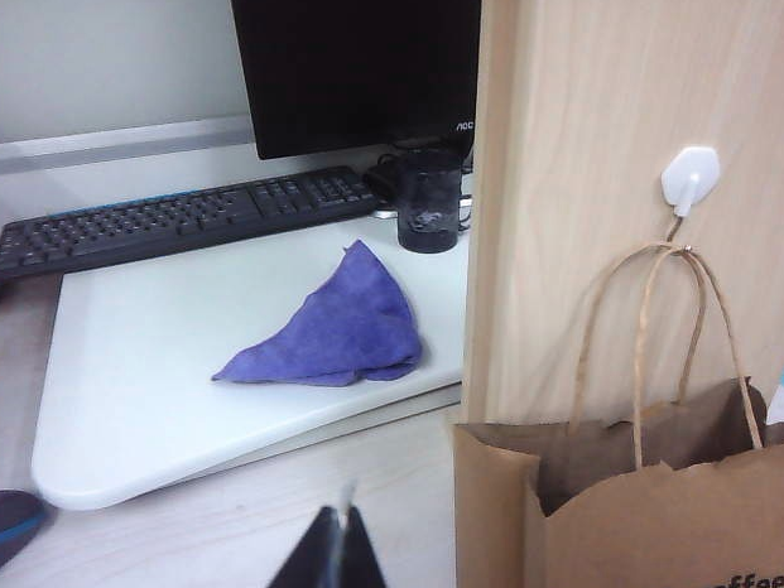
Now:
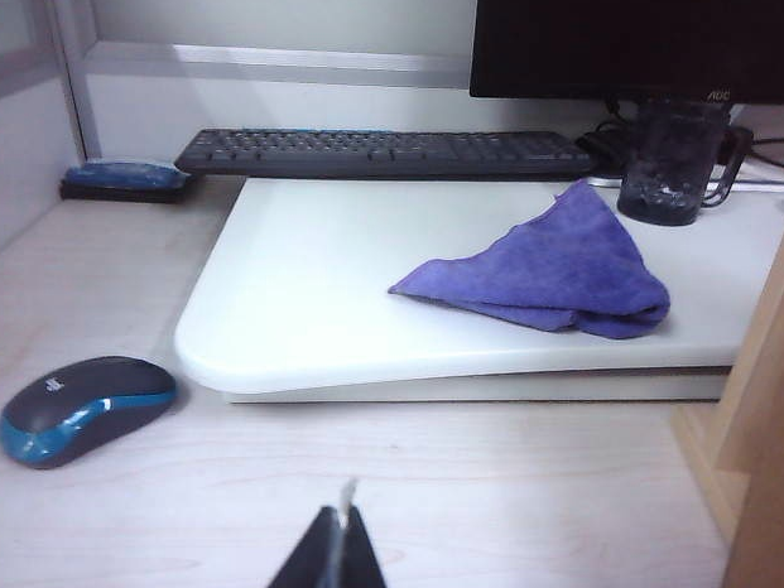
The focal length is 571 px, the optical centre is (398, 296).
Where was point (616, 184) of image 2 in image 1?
[396, 216]
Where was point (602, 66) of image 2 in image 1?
[365, 120]
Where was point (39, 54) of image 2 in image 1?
out of view
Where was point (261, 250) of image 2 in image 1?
[92, 360]
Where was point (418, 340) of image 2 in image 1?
[241, 421]
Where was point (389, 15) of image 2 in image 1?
[169, 87]
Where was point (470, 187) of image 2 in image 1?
[276, 242]
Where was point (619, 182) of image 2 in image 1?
[397, 215]
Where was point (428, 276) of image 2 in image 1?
[240, 367]
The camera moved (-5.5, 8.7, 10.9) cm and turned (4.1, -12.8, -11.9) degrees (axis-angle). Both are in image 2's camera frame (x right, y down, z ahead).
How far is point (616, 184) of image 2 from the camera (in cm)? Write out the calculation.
In image 1: (396, 216)
Lens distortion: small
Corrected for the turn = (396, 216) rotated by (-4.1, 12.8, 11.9) degrees = (537, 270)
Parallax in y = 270 - 184 = 86 px
Pixels from centre = 270 - 296 = -26 px
Depth = (focal length × move down - pixels from centre × move ahead) / parallax = (571 × 8.7 - (-26) × 10.9) / 86 = (4967.7 - (-283.4)) / 86 = 5251.1 / 86 = 61.1 cm
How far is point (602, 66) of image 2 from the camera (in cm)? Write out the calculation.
In image 1: (365, 120)
Lens distortion: small
Corrected for the turn = (365, 120) rotated by (-4.1, 12.8, 11.9) degrees = (525, 171)
Parallax in y = 171 - 66 = 105 px
Pixels from centre = 171 - 296 = -125 px
Depth = (focal length × move down - pixels from centre × move ahead) / parallax = (571 × 8.7 - (-125) × 10.9) / 105 = (4967.7 - (-1362.5)) / 105 = 6330.2 / 105 = 60.3 cm
